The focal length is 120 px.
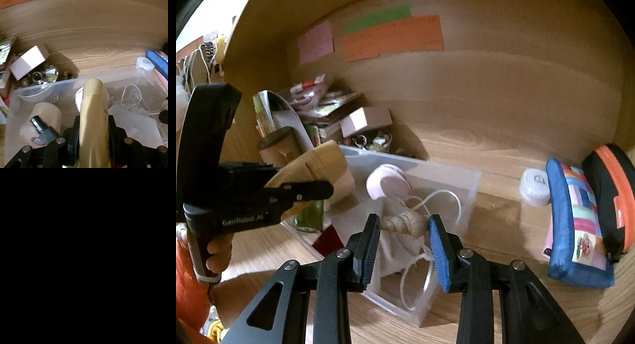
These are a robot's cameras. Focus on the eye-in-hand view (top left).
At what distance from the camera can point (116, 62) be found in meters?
0.339

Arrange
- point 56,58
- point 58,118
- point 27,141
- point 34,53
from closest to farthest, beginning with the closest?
point 27,141 < point 58,118 < point 34,53 < point 56,58

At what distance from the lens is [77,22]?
0.237 m

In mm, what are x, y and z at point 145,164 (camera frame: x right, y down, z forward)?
(35, 47, 47)

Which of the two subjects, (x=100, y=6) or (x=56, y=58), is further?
(x=56, y=58)

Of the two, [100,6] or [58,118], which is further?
[100,6]

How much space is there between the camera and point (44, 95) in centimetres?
20.0

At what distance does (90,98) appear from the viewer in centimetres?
10.0

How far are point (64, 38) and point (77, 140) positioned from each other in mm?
235

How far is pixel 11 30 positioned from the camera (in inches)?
7.84

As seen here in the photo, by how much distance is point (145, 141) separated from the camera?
11.6 centimetres

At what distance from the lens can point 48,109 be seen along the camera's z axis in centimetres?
17.0

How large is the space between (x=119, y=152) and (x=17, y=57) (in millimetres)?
236

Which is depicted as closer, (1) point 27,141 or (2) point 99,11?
(1) point 27,141

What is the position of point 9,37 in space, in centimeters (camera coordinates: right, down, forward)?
(-16.9, -10.6, 20.3)

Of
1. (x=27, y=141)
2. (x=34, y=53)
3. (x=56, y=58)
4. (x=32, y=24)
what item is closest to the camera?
(x=27, y=141)

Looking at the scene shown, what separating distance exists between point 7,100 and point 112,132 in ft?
0.677

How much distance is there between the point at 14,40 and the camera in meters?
0.197

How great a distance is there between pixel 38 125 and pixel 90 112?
0.067 metres

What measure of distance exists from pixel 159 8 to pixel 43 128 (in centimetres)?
40.6

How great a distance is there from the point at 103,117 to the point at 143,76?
17.0 centimetres

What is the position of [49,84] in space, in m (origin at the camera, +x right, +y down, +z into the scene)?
(-0.058, 0.001, 0.185)

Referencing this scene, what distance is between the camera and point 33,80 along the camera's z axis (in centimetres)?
21.1
